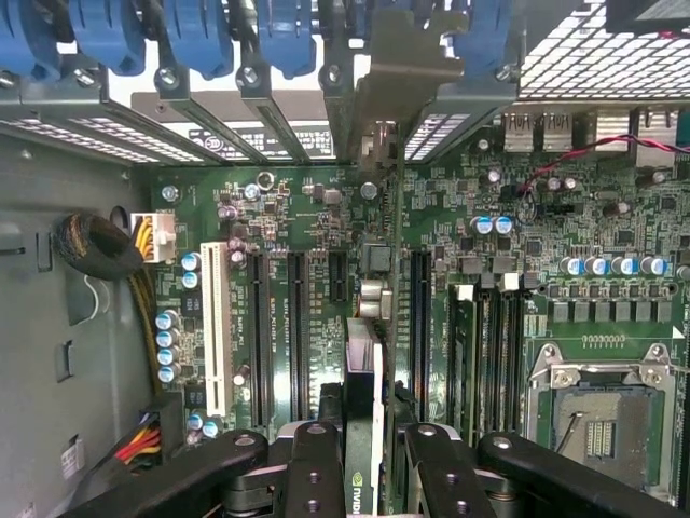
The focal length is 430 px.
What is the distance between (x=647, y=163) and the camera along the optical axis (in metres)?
0.180

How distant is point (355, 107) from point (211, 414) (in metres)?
0.164

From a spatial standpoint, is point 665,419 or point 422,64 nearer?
point 422,64

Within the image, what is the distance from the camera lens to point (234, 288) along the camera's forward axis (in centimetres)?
21.5

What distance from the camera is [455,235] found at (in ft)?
0.700

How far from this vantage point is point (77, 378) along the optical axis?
16.8 cm

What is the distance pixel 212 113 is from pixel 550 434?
0.220m

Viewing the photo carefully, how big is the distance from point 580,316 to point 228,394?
180mm

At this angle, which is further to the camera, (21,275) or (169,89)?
(21,275)

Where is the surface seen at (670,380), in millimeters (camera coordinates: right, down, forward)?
(167, 60, 216)

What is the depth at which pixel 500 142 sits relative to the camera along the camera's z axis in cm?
20.1

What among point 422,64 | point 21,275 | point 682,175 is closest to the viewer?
point 422,64

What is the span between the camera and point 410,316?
0.707 ft

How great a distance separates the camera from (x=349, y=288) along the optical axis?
0.215 meters

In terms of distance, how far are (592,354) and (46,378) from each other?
244 millimetres

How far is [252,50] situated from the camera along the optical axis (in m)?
0.099

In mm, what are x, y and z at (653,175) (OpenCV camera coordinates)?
(147, -42, 199)

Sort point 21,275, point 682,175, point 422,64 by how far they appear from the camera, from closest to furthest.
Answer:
point 422,64 → point 21,275 → point 682,175

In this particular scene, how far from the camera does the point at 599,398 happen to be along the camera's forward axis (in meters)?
0.216

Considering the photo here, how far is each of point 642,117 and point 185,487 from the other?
0.695 feet

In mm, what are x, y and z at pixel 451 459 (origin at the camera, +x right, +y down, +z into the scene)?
(23, 41, 89)

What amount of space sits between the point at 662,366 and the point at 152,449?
25.3cm
